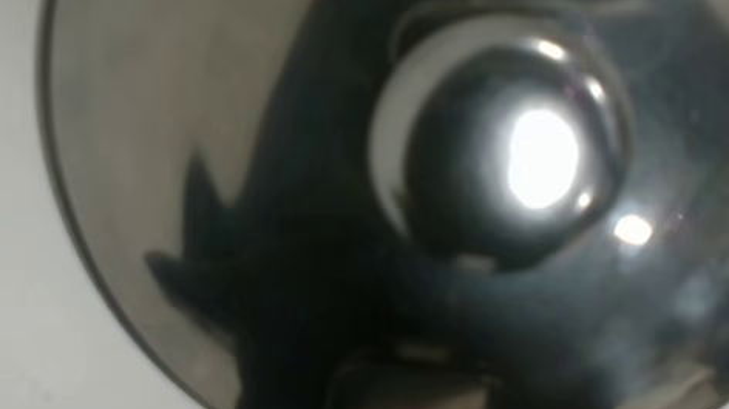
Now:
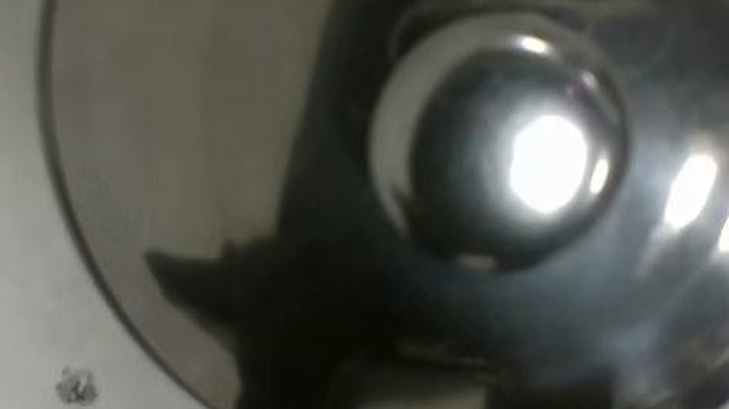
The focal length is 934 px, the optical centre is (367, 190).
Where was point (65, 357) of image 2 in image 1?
out of view
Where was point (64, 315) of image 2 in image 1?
out of view
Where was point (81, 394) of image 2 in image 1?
out of view
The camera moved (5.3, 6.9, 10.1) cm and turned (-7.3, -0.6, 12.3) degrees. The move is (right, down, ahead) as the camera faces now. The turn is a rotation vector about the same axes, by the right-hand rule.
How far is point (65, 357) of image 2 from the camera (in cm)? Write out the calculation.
Match in image 1: out of view, so can't triangulate
Depth by eye ≈ 24.3 cm
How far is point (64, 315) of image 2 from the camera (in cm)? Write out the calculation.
Match in image 1: out of view, so can't triangulate
Depth by eye ≈ 24.1 cm
